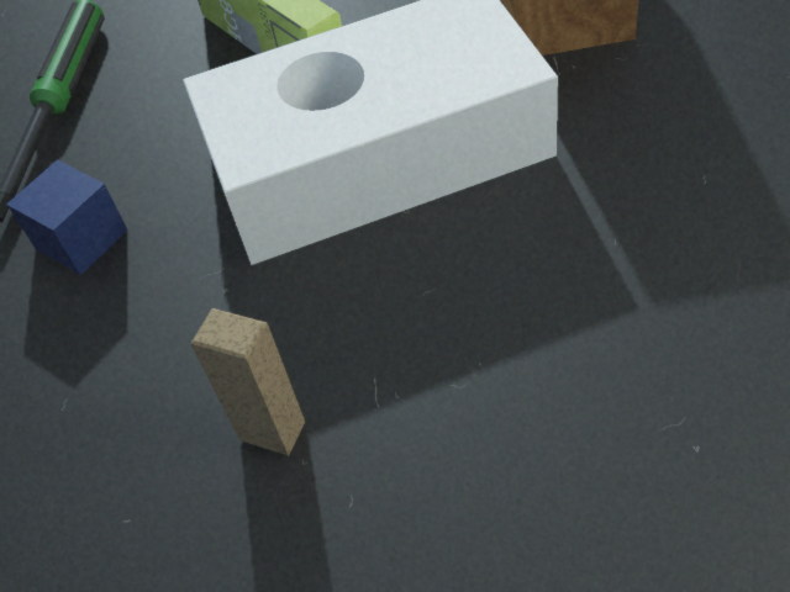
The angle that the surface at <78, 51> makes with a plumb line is 24°.
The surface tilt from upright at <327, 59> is 0°.
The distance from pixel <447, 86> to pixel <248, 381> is 125 millimeters.
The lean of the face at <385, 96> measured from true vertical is 90°.
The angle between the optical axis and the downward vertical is 38°.
